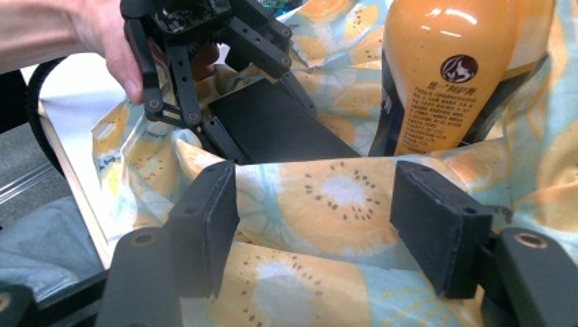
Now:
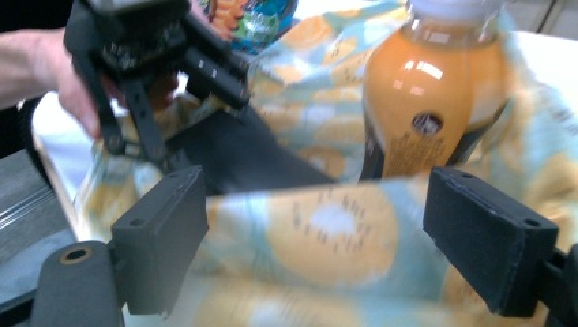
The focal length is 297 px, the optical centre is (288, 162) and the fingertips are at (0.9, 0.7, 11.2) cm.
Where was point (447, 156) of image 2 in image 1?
[479, 108]
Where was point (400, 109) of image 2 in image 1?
[426, 55]
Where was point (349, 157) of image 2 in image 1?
[360, 124]
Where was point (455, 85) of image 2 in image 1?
[497, 20]
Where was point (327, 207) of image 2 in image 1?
[338, 176]
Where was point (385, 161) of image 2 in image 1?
[404, 118]
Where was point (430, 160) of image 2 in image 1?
[457, 113]
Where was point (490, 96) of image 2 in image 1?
[536, 35]
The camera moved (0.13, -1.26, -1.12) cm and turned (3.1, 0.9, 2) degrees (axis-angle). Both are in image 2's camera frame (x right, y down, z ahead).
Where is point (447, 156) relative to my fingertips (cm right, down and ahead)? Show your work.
In image 1: (479, 108)
Lens distortion: small
Corrected for the turn = (479, 108) rotated by (-3.1, -0.9, -2) degrees = (469, 118)
Parallax in y = 118 - 156 = -38 px
Pixels from centre = 118 - 162 = -44 px
Depth = (focal length * move down - pixels from centre * move ahead) / parallax = (297 * (-1.26) - (-44) * (-1.12)) / (-38) = (-374.22 - 49.28) / (-38) = -423.5 / (-38) = 11.1 cm
Right of the camera = (x - centre x) * depth / focal length = (447 - 288) * 11.1 / 297 = 5.9 cm
Down from the camera = (y - centre y) * depth / focal length = (156 - 162) * 11.1 / 297 = -0.2 cm
From the fingertips = (right, down, depth) - fingertips = (5.9, -0.2, 11.1) - (0.9, 0.7, 11.2) = (5.0, -0.9, -0.1) cm
Between the fingers? no
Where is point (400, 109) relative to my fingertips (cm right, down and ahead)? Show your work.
In image 1: (426, 55)
Lens distortion: small
Corrected for the turn = (426, 55) rotated by (-3.1, -0.9, -2) degrees = (415, 69)
Parallax in y = 69 - 109 = -40 px
Pixels from centre = 69 - 162 = -93 px
Depth = (focal length * move down - pixels from centre * move ahead) / parallax = (297 * (-1.26) - (-93) * (-1.12)) / (-40) = (-374.22 - 104.16) / (-40) = -478.38 / (-40) = 12.0 cm
Right of the camera = (x - centre x) * depth / focal length = (400 - 288) * 12.0 / 297 = 4.5 cm
Down from the camera = (y - centre y) * depth / focal length = (109 - 162) * 12.0 / 297 = -2.1 cm
From the fingertips = (right, down, depth) - fingertips = (4.5, -2.1, 12.0) - (0.9, 0.7, 11.2) = (3.6, -2.8, 0.8) cm
Between the fingers? no
